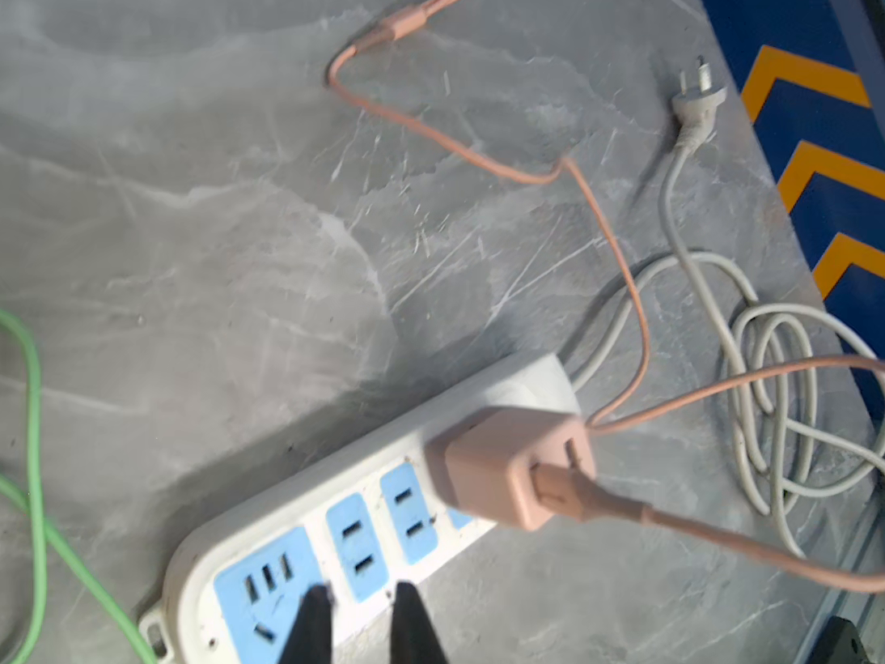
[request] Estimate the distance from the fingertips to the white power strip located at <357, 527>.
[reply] The white power strip located at <357, 527> is located 11 cm from the end effector's fingertips.
